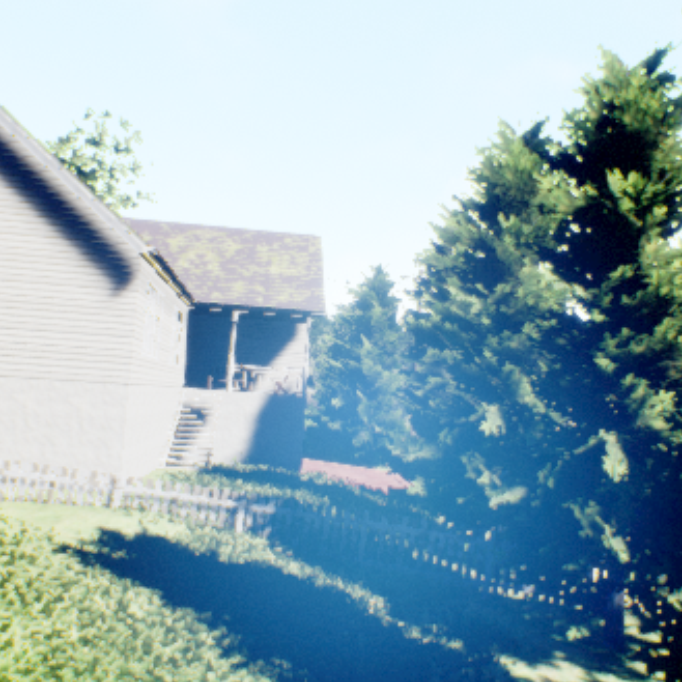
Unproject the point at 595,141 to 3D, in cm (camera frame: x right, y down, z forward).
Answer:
(492, -382, 1265)

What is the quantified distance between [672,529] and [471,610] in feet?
23.7

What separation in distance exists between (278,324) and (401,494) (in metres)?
10.6

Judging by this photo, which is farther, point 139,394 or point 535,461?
point 139,394

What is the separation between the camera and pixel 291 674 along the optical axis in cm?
785

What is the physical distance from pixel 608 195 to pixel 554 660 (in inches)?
310

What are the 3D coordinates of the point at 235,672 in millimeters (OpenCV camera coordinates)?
(-1199, 3801, 7640)

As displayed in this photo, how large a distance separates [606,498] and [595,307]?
127 inches

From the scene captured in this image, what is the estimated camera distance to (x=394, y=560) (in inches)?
566

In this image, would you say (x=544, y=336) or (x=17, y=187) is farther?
(x=17, y=187)

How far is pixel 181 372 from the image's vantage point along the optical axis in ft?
86.0

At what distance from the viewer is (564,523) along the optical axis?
36.5 ft

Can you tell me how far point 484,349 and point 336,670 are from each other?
9.51 m

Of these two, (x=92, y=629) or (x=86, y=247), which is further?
(x=86, y=247)

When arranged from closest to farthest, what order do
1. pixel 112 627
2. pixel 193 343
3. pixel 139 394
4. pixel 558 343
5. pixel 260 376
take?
pixel 112 627 → pixel 558 343 → pixel 139 394 → pixel 260 376 → pixel 193 343

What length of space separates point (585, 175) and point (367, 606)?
8600 mm

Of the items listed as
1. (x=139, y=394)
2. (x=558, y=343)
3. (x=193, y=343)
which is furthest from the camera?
(x=193, y=343)

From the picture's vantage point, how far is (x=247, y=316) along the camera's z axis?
28.2 meters

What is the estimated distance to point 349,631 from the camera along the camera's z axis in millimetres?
9825

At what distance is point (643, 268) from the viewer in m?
11.4

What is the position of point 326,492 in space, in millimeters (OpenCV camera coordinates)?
(-375, 4234, 18605)

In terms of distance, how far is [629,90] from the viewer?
10.7m

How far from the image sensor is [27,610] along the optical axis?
26.4ft
